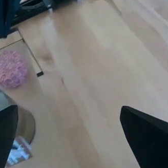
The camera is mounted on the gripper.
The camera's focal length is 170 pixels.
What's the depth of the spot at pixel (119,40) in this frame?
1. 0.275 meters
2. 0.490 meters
2.
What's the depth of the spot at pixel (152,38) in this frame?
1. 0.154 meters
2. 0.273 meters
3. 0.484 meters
3.
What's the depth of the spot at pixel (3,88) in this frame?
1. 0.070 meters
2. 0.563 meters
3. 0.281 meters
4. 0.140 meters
3.
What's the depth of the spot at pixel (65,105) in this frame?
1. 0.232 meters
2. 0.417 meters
2.
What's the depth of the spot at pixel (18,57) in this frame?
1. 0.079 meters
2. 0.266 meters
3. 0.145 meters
2.
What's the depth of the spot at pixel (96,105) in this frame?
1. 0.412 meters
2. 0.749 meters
1.
